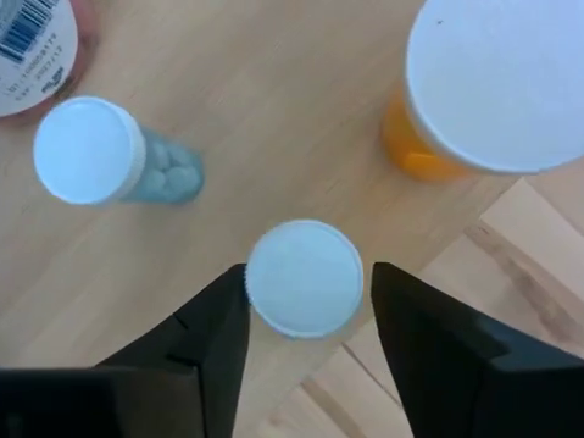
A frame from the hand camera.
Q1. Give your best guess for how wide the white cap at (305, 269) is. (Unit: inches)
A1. 1.1

